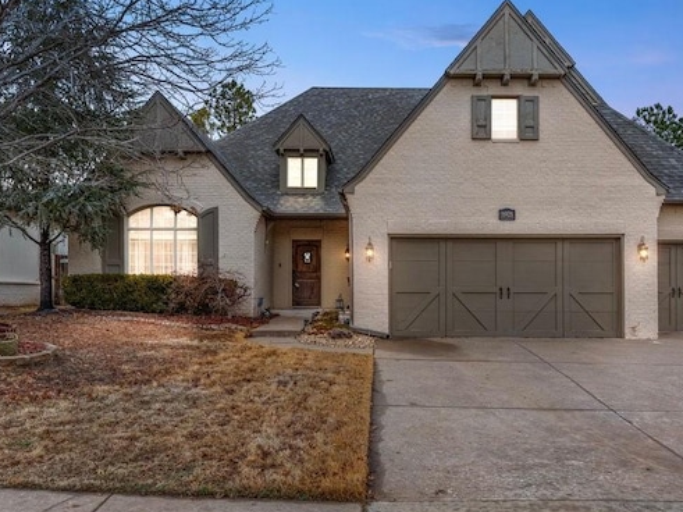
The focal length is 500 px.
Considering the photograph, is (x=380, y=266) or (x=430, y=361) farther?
(x=380, y=266)

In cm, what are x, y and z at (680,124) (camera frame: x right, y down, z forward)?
(2811, -1088, 3918)

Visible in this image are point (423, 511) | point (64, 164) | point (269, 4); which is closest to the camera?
point (423, 511)

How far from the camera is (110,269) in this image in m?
14.5

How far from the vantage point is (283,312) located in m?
15.4

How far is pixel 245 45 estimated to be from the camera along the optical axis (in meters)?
8.00

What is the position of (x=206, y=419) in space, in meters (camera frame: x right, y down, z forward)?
(-1.33, 1.63, 5.14)

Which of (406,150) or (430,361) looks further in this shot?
(406,150)

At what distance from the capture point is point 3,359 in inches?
288

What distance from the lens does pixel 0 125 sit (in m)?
8.99

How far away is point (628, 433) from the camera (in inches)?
188

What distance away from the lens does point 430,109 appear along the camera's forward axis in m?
11.1

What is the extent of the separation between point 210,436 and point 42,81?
593cm

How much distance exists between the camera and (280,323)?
12.4 m

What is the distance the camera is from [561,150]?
10.8 m

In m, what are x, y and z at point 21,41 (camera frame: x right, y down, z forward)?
(-4.97, -3.36, 8.22)

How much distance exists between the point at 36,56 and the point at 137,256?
7.49m

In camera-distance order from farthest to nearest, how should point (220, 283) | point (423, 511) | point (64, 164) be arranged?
point (220, 283) > point (64, 164) > point (423, 511)

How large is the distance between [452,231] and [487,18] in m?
4.73

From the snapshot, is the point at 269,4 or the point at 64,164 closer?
the point at 269,4

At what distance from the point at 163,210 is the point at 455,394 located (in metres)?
11.0

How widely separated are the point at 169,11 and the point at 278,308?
9760 millimetres

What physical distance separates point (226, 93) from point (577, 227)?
785cm
